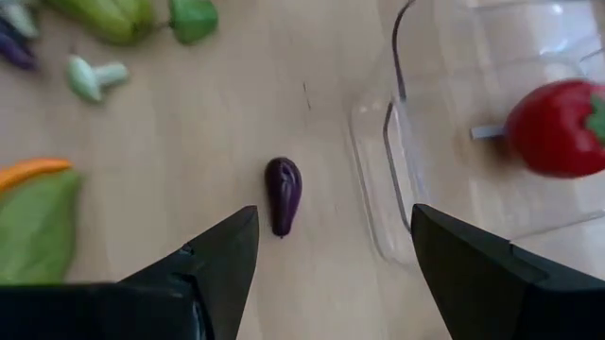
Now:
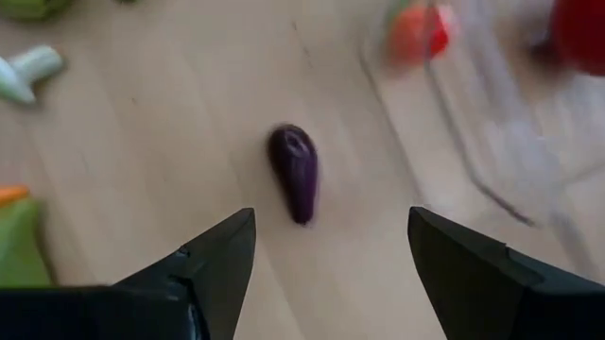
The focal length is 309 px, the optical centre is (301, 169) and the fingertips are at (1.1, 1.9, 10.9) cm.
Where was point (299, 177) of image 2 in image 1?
[286, 198]
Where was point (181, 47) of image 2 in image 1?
[217, 83]
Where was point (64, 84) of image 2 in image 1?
[124, 92]
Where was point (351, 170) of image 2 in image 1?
[324, 202]
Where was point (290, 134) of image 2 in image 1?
[284, 165]
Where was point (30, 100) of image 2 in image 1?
[99, 98]
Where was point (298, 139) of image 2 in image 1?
[289, 169]
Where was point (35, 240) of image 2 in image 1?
[69, 206]
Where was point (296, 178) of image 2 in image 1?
[283, 199]
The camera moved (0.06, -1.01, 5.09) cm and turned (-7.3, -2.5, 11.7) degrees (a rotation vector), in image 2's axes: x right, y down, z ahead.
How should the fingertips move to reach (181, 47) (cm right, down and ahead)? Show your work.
Same point in image 1: (217, 83)
Lens distortion: small
With the camera's turn undone = (217, 83) rotated by (7.3, 2.5, -11.7) degrees = (208, 59)
Disparity in x = 208 - 181 = 27 px
Pixels from centre = 208 - 301 = -93 px
Depth = (focal length × move right - pixels from centre × move ahead) / disparity = (309 × 0.06 - (-93) × 5.09) / 27 = (18.54 - (-473.37)) / 27 = 491.91 / 27 = 18.2 cm
Right of the camera = (x - centre x) × depth / focal length = (181 - 301) × 18.2 / 309 = -7.1 cm
Down from the camera = (y - centre y) × depth / focal length = (47 - 169) × 18.2 / 309 = -7.2 cm
Offset = (right, down, depth) - fingertips = (-7.1, -7.2, 18.2) - (1.1, 1.9, 10.9) = (-8.2, -9.1, 7.3) cm
Between the fingers? no
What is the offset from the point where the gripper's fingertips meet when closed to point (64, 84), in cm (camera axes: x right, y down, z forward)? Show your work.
Same point in image 1: (124, 92)
Lens distortion: small
With the camera's turn undone = (124, 92) rotated by (7.3, 2.5, -11.7) degrees = (120, 89)
Disparity in x = 120 - 64 = 56 px
Pixels from centre = 120 - 301 = -181 px
Depth = (focal length × move right - pixels from centre × move ahead) / disparity = (309 × 0.06 - (-181) × 5.09) / 56 = (18.54 - (-921.29)) / 56 = 939.83 / 56 = 16.8 cm
Right of the camera ≈ -13.1 cm
Down from the camera ≈ -4.7 cm
Offset = (right, down, depth) - fingertips = (-13.1, -4.7, 16.8) - (1.1, 1.9, 10.9) = (-14.2, -6.6, 5.9) cm
Between the fingers? no
